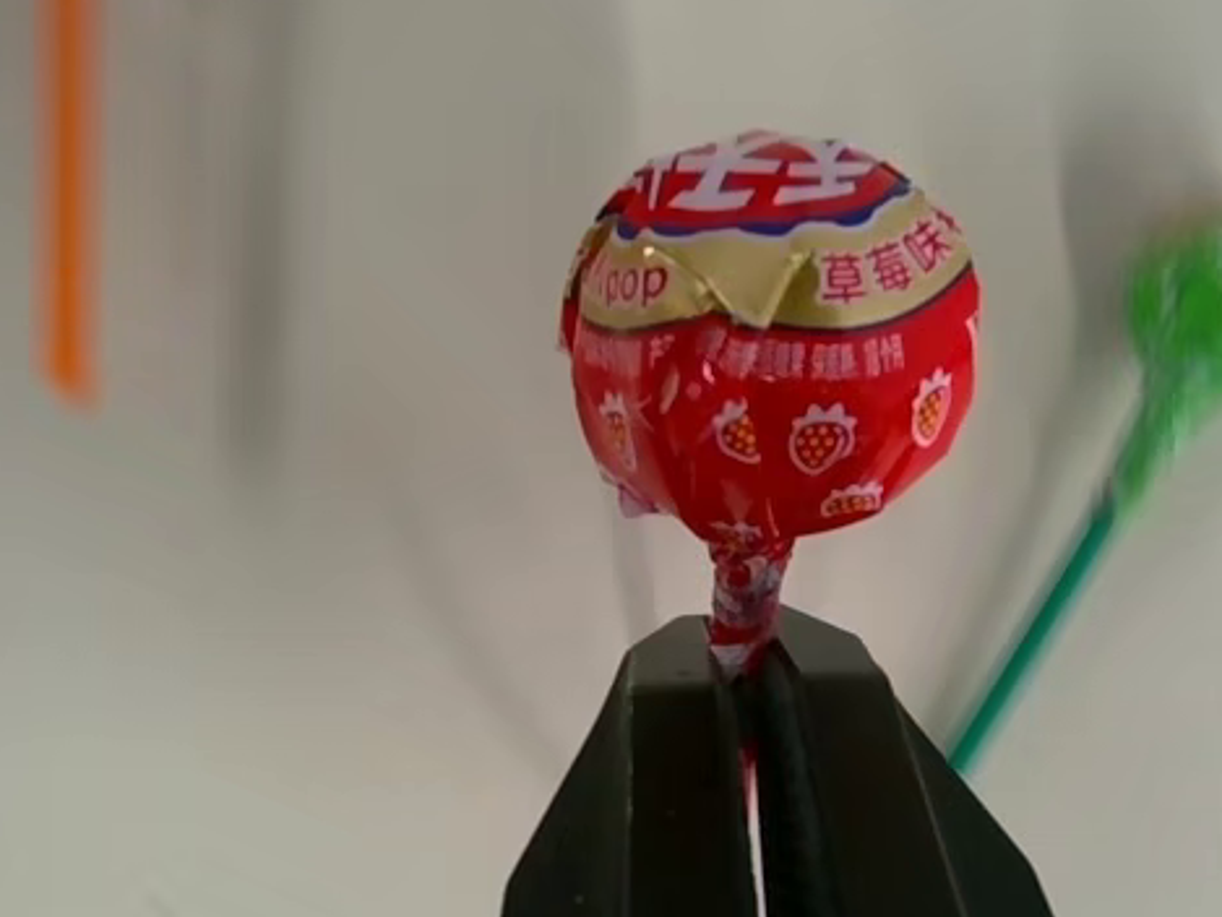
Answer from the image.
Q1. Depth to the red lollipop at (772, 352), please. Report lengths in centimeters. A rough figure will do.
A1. approx. 7 centimeters

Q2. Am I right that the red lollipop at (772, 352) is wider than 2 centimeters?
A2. yes

